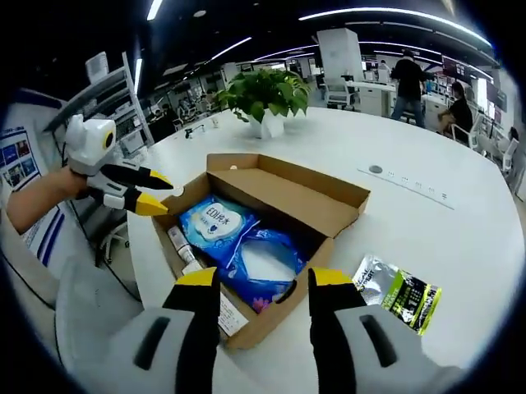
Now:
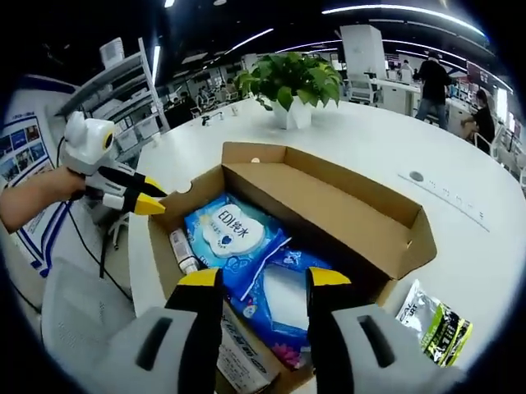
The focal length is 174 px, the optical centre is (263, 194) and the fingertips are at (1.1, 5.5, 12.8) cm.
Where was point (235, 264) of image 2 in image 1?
[221, 244]
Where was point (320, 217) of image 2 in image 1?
[285, 205]
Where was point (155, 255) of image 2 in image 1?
[161, 242]
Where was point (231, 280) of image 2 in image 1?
[218, 254]
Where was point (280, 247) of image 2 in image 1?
[252, 227]
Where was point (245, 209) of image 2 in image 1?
[226, 205]
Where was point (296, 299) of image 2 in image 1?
[264, 260]
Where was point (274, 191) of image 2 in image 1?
[249, 190]
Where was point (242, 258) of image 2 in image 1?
[226, 239]
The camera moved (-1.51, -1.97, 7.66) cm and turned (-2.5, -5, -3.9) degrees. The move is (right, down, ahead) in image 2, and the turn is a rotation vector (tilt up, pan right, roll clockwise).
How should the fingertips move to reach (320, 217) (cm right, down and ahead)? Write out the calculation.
Same point in image 1: (285, 205)
Lens distortion: too large to triangulate
Depth: about 16.9 cm
Right of the camera: about 5.8 cm
Down from the camera: about 2.4 cm
From the fingertips = (right, down, depth) - fingertips = (5.8, 2.4, 16.9) - (1.1, 5.5, 12.8) = (4.7, -3.1, 4.1) cm
Between the fingers? no
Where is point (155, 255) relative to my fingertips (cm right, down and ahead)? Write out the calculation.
Same point in image 1: (161, 242)
Lens distortion: too large to triangulate
Depth: about 16.4 cm
Right of the camera: about -12.5 cm
Down from the camera: about 7.2 cm
From the fingertips = (right, down, depth) - fingertips = (-12.5, 7.2, 16.4) - (1.1, 5.5, 12.8) = (-13.6, 1.7, 3.6) cm
Between the fingers? no
